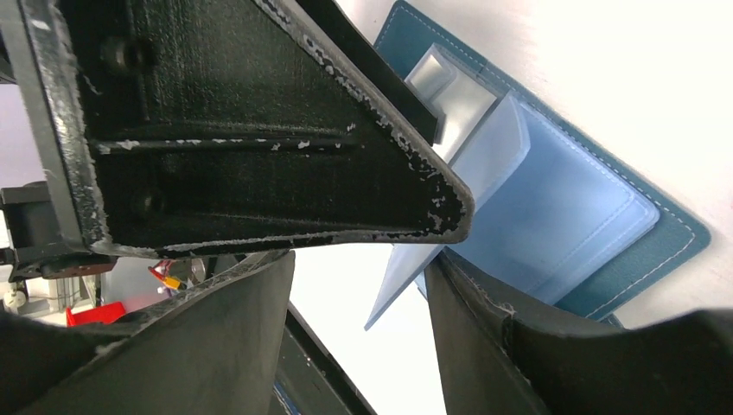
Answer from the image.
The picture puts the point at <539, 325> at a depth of 68mm.
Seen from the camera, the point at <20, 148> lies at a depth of 535mm.
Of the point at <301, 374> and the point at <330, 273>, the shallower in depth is the point at <330, 273>.
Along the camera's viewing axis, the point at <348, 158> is 82mm out.
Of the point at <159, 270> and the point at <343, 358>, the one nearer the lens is the point at <343, 358>.
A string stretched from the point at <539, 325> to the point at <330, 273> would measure 194mm.
